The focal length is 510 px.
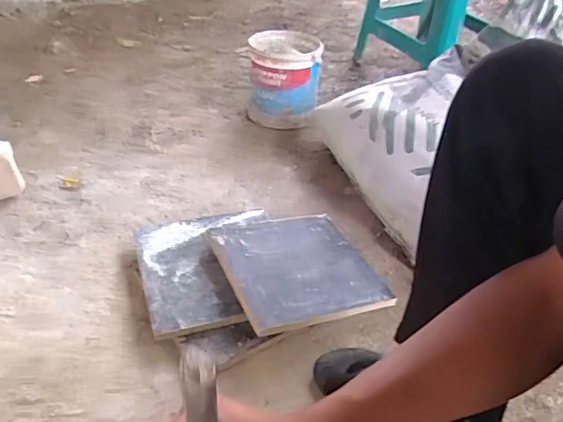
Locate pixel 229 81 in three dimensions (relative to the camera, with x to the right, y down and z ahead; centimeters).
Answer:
(-14.9, -37.0, 145.6)

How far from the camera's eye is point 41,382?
27.62 inches

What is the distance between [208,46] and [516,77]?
1.327 m

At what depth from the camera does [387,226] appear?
97.1cm

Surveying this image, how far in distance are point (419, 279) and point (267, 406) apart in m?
0.295

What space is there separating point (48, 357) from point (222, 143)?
63.1 centimetres

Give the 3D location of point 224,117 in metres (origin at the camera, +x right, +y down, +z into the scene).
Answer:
(-0.143, -0.236, 1.279)

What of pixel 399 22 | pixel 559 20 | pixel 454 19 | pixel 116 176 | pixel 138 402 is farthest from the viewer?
pixel 399 22

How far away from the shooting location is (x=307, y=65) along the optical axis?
1.203m

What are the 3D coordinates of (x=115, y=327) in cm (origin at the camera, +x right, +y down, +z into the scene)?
(-25.6, 18.0, 77.5)

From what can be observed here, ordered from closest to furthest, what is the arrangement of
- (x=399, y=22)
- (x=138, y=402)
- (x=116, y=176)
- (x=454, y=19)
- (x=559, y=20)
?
(x=138, y=402)
(x=559, y=20)
(x=116, y=176)
(x=454, y=19)
(x=399, y=22)

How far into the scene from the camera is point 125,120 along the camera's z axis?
1242 millimetres

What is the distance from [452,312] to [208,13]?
1.686 meters

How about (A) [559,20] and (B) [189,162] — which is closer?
(A) [559,20]

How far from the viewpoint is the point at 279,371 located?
0.735 meters

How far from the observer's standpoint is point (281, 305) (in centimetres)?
76.6

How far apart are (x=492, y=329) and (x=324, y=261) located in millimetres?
505

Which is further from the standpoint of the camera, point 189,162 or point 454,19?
point 454,19

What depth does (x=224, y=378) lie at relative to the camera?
27.63 inches

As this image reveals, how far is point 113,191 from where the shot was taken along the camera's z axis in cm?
104.6

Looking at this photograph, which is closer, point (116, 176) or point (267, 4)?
point (116, 176)

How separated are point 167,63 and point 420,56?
0.732 m

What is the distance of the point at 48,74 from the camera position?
4.654 feet
